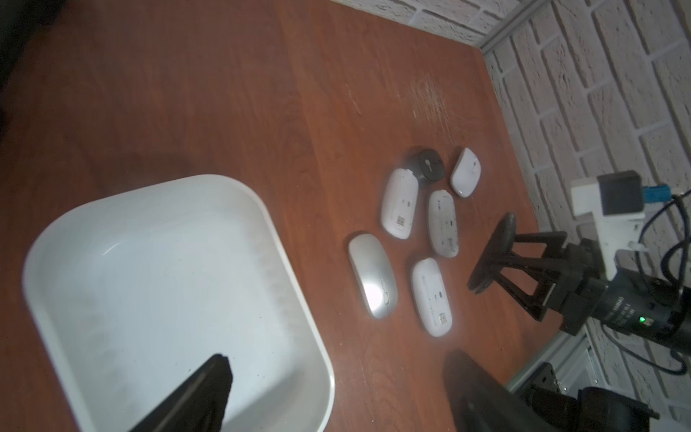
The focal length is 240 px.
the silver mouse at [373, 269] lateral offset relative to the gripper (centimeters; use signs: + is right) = 4.5
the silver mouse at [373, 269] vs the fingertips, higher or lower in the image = higher
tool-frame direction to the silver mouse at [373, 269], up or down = down
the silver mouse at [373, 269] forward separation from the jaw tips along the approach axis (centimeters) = 20.8
